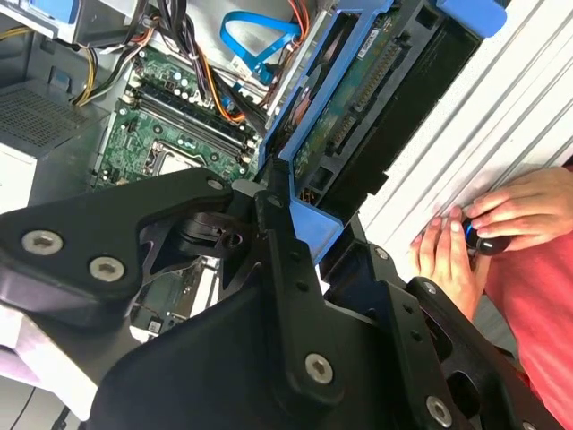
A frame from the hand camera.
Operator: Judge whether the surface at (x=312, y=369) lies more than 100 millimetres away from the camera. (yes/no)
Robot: no
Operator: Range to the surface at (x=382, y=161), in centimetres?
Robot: 12.5 centimetres
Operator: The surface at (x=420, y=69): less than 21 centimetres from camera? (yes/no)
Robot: yes
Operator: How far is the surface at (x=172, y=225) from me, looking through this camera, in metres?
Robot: 0.099 metres
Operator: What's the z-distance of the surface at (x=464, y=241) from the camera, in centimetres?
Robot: 48.0 centimetres
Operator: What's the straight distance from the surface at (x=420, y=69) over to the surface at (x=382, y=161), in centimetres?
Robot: 3.2 centimetres
